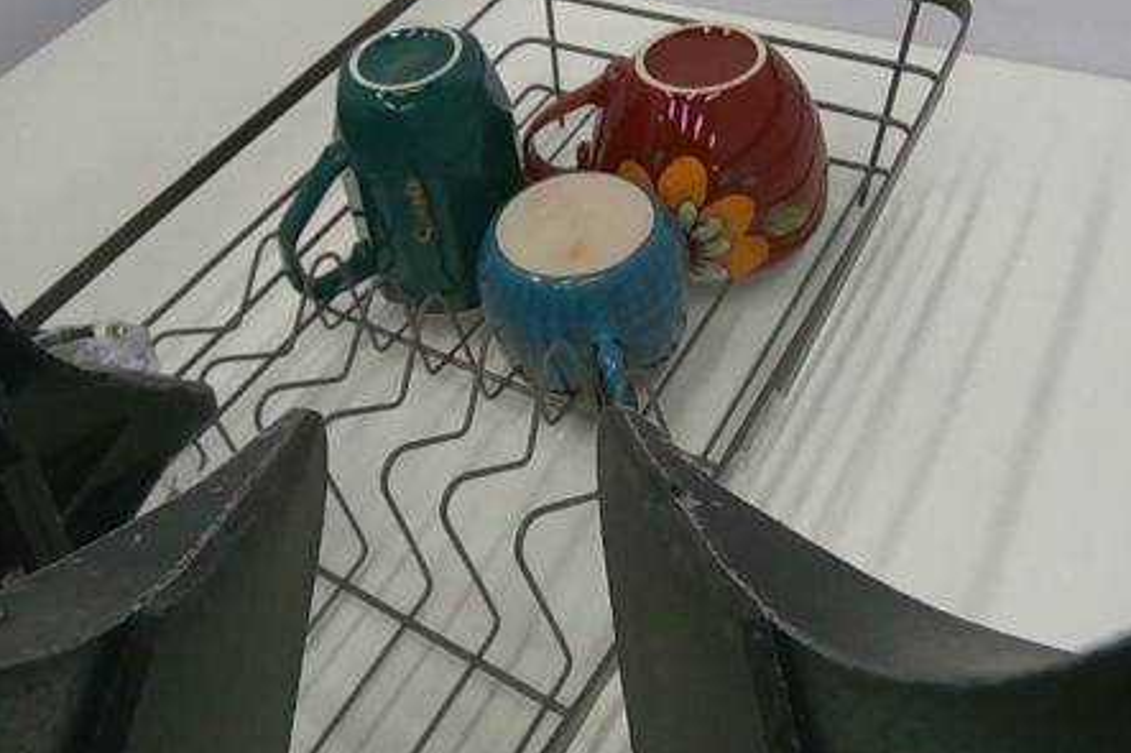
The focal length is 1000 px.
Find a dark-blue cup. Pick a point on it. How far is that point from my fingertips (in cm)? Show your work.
Where the fingertips would meet: pixel (459, 430), depth: about 14.9 cm
Dark-blue cup: pixel (583, 271), depth: about 37.4 cm
Ahead = object depth - fingertip depth = 37.4 - 14.9 = 22.5 cm
Right of the fingertips: about 4.0 cm
Down from the fingertips: about -2.9 cm
Distance = sqrt(ahead^2 + right^2 + down^2) = sqrt(22.5^2 + 4.0^2 + (-2.9)^2) = 23.0 cm
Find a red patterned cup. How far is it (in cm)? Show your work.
Location: (708, 118)
Edge pixels: (598, 80), (822, 212)
Span in pixels = sqrt((822 - 598)^2 + (212 - 80)^2) = 260 px
Physical span: about 11.6 cm
Distance = focal length * physical span / span in pixels = 1000 * 11.6 / 260 = 44.6 cm
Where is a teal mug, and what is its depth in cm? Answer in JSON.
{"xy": [425, 144], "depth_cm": 40.0}
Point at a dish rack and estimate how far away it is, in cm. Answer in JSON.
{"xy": [460, 662], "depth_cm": 36.6}
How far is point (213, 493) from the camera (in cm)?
10.6
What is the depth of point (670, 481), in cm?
11.1
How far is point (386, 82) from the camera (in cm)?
39.9
